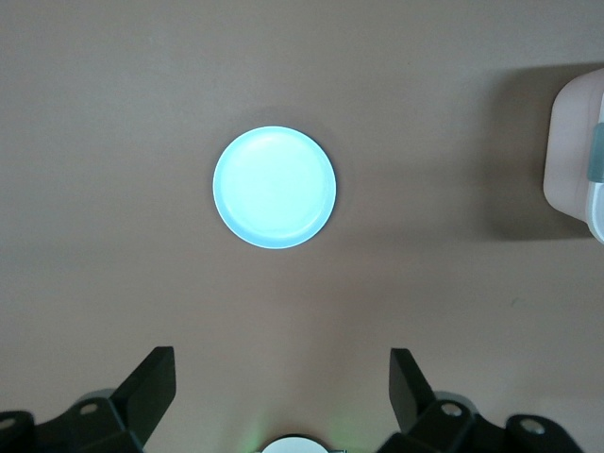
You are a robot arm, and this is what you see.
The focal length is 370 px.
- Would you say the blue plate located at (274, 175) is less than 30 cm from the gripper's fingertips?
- nope
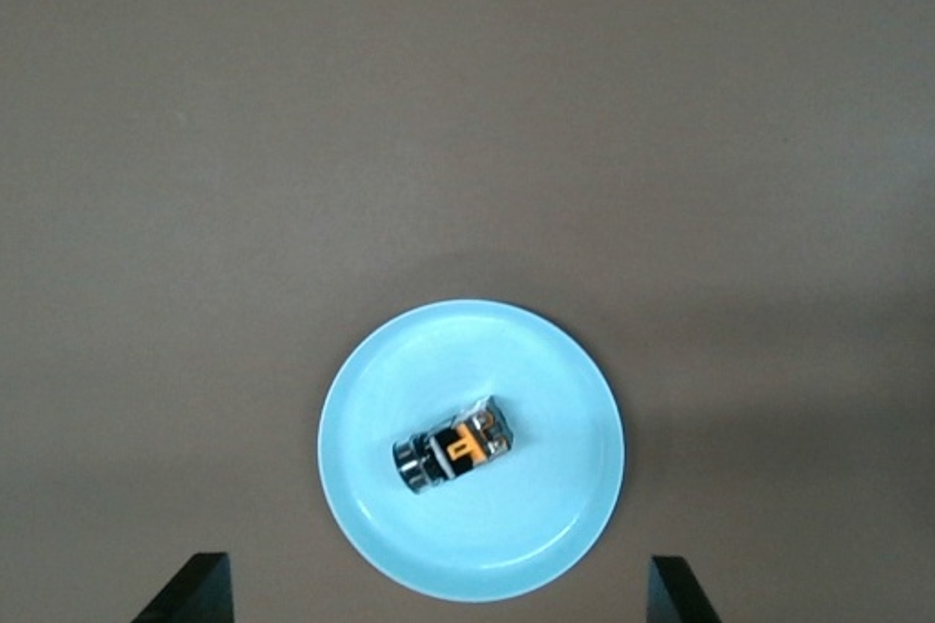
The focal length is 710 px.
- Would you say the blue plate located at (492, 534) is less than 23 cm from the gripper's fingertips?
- nope
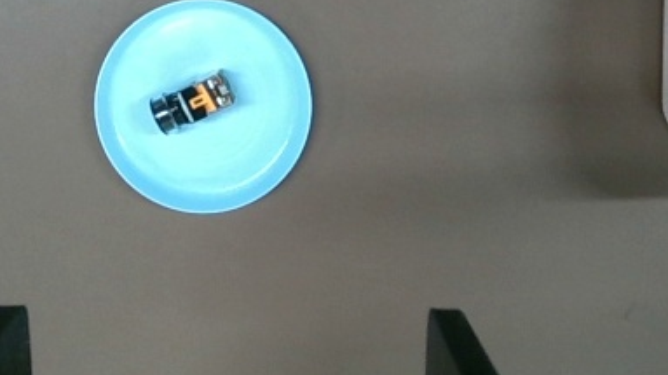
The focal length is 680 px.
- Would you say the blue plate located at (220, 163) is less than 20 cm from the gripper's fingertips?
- nope
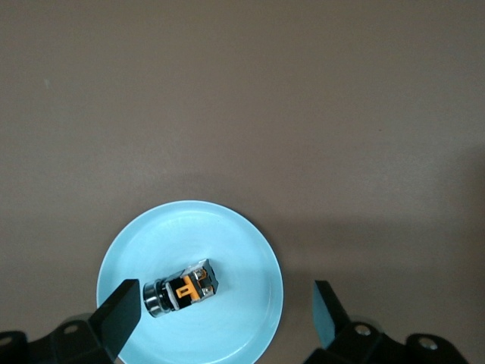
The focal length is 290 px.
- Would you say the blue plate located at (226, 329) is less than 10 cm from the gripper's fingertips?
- nope
